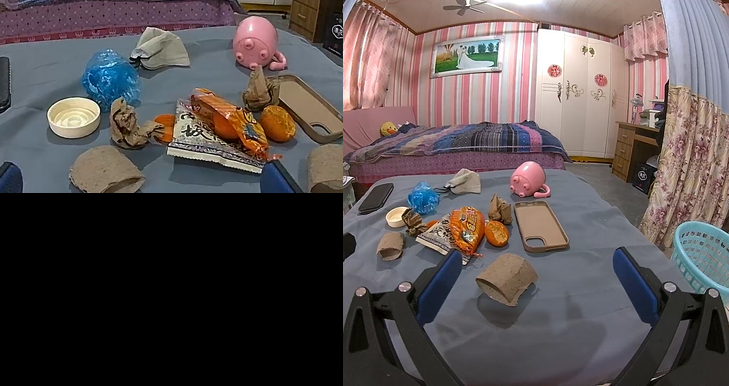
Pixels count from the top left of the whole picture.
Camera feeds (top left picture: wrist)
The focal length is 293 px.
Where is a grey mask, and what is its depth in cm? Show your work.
Position in the image: (164, 50)
Edge pixels: (136, 44), (189, 58)
Size in pixels = √((189 − 136)² + (58 − 44)²) = 55 px
Real size ≈ 8.8 cm
Distance = focal length × real size / size in pixels = 293 × 8.8 / 55 = 46.9 cm
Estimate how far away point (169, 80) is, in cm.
42.6
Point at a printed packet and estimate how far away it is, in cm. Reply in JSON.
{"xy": [206, 144], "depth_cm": 26.3}
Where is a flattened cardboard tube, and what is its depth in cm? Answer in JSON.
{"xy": [107, 175], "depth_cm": 23.1}
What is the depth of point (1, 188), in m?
0.091
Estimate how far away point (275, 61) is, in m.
0.482
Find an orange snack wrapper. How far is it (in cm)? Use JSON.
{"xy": [229, 125], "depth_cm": 28.0}
